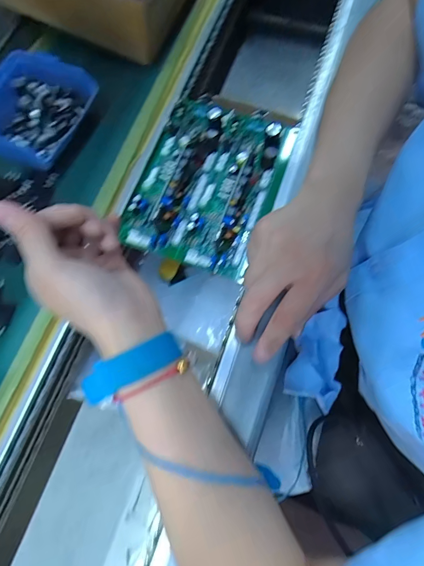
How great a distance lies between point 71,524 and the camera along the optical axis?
352 millimetres

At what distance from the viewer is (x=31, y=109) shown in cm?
36.2

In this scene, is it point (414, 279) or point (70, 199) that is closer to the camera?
point (414, 279)

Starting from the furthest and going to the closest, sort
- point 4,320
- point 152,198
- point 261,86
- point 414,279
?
point 261,86 > point 152,198 > point 4,320 > point 414,279

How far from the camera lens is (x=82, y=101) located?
35.2cm

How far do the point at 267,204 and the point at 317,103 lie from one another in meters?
0.13

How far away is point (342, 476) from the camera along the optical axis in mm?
388

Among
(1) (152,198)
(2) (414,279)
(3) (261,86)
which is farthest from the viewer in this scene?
(3) (261,86)

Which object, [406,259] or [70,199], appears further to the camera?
[70,199]

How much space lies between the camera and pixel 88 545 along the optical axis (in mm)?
346

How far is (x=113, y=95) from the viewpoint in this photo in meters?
0.35

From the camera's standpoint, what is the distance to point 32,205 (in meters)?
0.33

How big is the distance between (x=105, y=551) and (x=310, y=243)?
0.36 meters

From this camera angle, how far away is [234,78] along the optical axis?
0.52m

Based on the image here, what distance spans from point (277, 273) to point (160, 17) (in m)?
0.32

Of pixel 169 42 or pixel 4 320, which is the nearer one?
pixel 4 320

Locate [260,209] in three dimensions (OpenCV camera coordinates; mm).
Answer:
(46, -70, 327)

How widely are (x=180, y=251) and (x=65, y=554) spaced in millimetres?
325

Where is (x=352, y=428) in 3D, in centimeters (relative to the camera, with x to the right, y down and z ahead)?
(15.8, 16.3, 38.3)

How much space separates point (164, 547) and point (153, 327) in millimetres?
164

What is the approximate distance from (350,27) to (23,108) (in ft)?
1.24

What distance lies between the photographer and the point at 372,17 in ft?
1.08

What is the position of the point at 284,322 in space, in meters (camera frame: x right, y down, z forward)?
(0.051, 0.028, 0.242)
